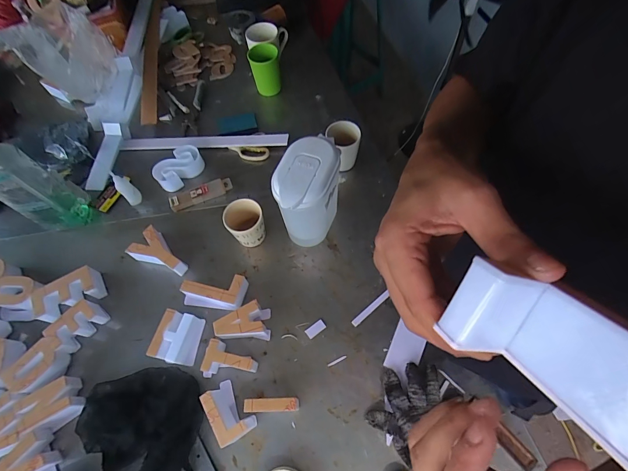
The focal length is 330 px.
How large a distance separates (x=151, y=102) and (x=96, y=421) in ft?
2.464

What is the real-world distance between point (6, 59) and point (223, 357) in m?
1.222

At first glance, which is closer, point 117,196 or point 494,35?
point 494,35

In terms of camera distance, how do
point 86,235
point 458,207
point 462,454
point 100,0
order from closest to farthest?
point 462,454, point 458,207, point 86,235, point 100,0

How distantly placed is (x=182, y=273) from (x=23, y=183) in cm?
34.5

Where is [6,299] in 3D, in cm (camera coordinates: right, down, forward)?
(-59.5, 12.3, 64.1)

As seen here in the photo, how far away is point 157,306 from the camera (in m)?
0.651

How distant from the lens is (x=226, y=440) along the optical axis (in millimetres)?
510

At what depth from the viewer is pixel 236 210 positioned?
643 mm

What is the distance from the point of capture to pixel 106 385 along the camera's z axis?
57.3 centimetres

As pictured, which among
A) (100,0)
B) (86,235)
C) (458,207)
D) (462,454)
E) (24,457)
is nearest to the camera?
(462,454)

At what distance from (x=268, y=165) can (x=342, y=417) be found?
55.1 cm

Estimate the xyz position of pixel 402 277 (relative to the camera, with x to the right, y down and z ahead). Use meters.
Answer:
(0.052, 0.024, 0.192)

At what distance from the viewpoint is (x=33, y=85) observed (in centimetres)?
110.8

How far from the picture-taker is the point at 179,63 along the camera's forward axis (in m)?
0.986

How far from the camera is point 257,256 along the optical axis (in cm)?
68.5

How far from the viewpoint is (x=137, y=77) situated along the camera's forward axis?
0.901 m

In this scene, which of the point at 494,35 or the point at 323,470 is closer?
the point at 494,35

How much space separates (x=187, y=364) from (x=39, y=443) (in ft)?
0.790

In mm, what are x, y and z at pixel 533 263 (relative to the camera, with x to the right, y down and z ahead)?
(107, 13, 162)

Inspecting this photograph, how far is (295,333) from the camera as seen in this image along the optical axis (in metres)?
0.611

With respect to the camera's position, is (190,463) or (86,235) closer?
(190,463)

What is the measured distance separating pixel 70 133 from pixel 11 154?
0.274 m
